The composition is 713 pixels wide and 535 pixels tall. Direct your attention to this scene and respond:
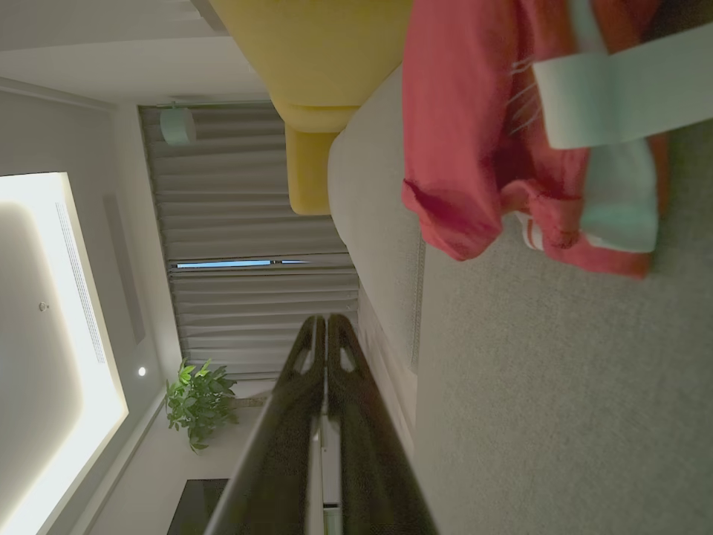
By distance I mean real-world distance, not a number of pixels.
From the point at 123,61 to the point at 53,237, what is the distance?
146.6 centimetres

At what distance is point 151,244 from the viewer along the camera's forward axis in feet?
11.561

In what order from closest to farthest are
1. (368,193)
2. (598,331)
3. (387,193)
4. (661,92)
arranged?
(661,92) → (598,331) → (387,193) → (368,193)

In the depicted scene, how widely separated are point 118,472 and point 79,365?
954mm

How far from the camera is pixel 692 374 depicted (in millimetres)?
118

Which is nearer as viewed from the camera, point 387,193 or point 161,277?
point 387,193

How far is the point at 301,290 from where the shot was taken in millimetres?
3881

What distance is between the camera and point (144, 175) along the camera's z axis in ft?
10.998

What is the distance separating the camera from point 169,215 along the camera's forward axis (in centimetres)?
354.1

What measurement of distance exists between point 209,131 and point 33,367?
2.405 metres

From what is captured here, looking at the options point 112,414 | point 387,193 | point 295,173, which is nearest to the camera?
point 387,193

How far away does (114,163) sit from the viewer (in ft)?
10.646

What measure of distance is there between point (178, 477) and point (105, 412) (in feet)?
2.922

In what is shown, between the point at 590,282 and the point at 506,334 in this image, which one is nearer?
the point at 590,282

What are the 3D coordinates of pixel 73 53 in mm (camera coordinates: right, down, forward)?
(-1297, -987, 1600)

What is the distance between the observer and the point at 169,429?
10.738 ft

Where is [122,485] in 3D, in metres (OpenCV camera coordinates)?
(-1.911, 1.786, 2.673)

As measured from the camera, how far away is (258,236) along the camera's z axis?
369.2 centimetres

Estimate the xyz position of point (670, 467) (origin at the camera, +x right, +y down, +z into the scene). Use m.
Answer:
(0.106, 0.067, 0.123)

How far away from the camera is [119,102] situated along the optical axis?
299.8cm

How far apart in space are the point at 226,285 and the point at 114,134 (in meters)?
1.741

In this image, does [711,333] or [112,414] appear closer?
[711,333]

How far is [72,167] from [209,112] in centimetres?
125.7
